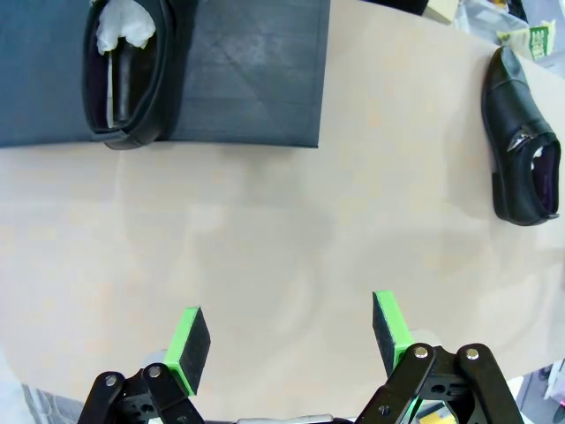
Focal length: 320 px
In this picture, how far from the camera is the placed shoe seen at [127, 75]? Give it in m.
Around 0.238 m.
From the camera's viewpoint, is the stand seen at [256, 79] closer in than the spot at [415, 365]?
No.
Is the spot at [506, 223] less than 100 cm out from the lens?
Yes.
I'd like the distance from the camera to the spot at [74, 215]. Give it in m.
Around 0.344 m.
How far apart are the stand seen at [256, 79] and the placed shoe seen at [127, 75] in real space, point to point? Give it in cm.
Around 12.0 cm.
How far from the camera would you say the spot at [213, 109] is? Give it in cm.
Around 28.8 cm.
